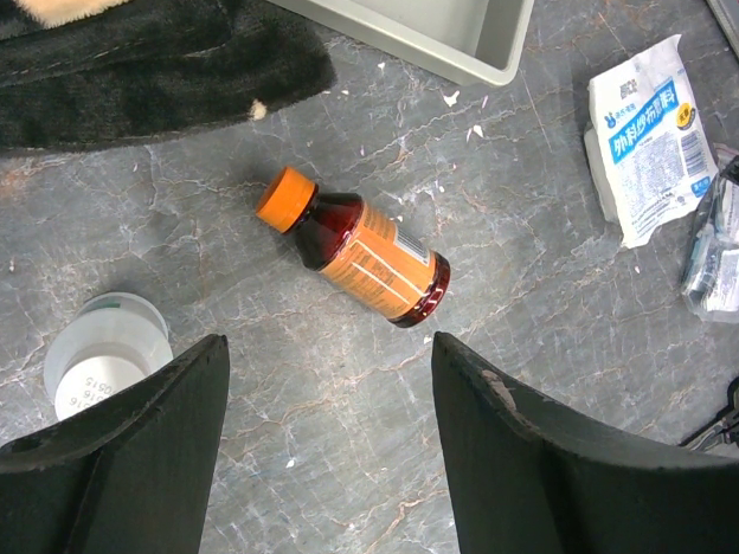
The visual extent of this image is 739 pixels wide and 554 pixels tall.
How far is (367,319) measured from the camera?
11.58 inches

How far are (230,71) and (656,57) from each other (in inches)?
10.47

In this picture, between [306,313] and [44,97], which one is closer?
[44,97]

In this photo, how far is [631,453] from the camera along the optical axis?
67mm

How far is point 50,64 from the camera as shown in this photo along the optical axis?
20.7cm

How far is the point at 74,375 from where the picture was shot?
150 millimetres

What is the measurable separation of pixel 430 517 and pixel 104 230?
0.841 feet

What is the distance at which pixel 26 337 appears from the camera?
228mm

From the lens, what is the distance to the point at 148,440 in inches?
3.21

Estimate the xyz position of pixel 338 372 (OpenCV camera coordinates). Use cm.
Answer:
(-1.8, 5.4, 29.1)

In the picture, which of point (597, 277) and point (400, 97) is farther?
point (597, 277)

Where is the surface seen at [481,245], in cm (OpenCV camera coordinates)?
(6.7, -1.9, 31.8)

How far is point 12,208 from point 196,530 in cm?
18.9

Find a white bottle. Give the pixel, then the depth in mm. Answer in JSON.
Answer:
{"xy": [107, 365], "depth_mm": 153}

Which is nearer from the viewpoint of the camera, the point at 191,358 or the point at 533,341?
the point at 191,358

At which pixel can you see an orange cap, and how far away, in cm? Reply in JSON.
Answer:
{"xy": [287, 200], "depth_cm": 23.4}

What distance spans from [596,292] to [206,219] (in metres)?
0.260

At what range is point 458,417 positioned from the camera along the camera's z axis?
116mm

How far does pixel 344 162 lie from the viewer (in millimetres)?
279
